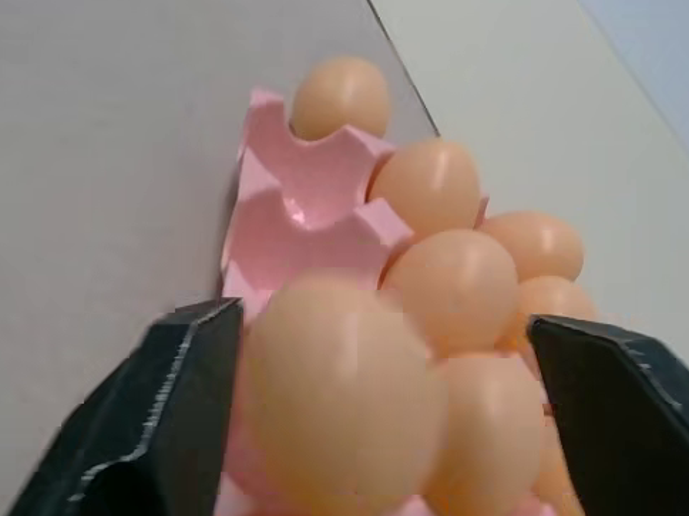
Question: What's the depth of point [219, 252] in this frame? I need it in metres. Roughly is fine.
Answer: about 0.18m

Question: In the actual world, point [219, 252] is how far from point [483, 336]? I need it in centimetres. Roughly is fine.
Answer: about 9cm

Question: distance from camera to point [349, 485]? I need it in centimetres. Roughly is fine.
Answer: about 10cm

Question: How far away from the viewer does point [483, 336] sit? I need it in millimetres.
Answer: about 158mm

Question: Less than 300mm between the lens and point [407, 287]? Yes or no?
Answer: yes

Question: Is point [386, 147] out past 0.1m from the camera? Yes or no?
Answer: yes

